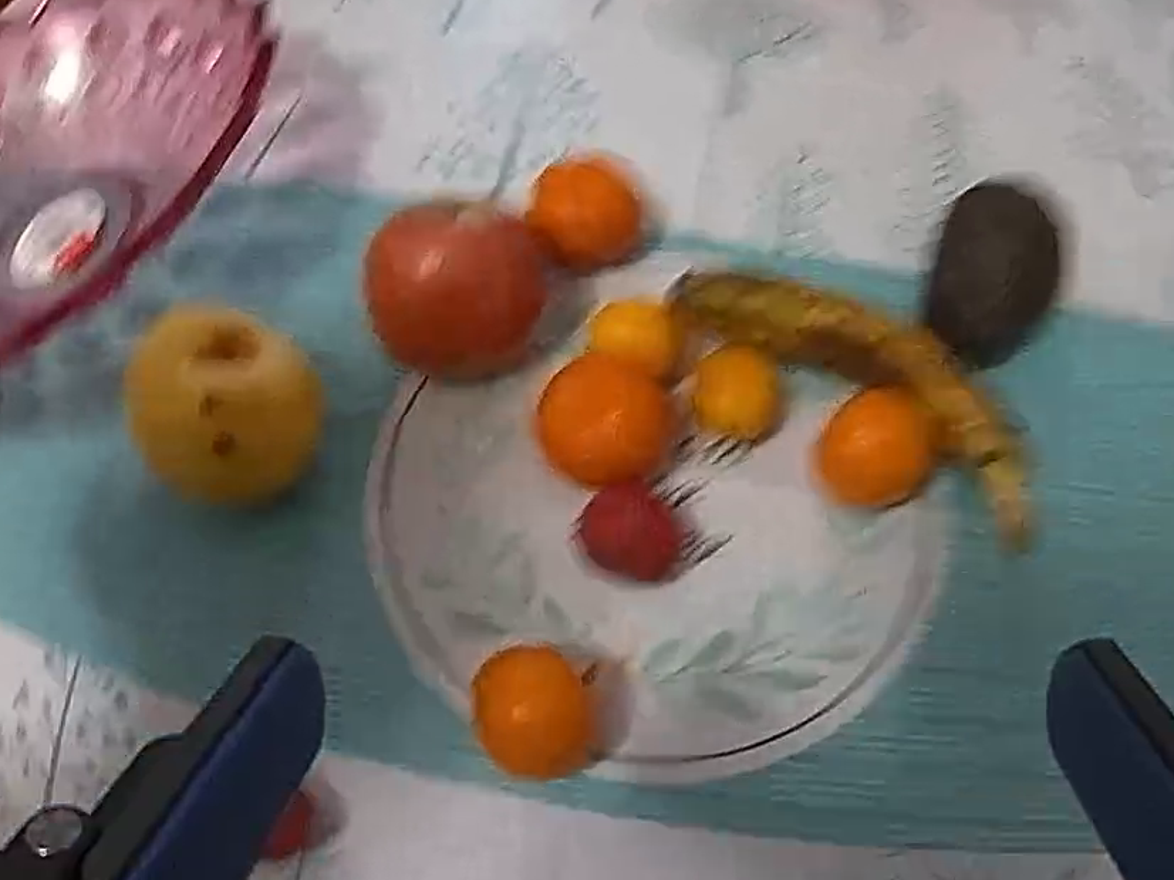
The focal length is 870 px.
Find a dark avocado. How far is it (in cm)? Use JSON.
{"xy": [994, 273], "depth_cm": 30.7}
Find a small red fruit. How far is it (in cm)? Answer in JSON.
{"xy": [631, 530], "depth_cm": 26.1}
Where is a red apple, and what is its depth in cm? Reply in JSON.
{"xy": [455, 289], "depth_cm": 27.9}
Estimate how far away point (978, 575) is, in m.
0.286
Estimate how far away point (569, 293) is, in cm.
34.0
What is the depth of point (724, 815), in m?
0.239
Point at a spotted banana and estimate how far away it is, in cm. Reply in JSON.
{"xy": [866, 357], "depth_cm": 29.9}
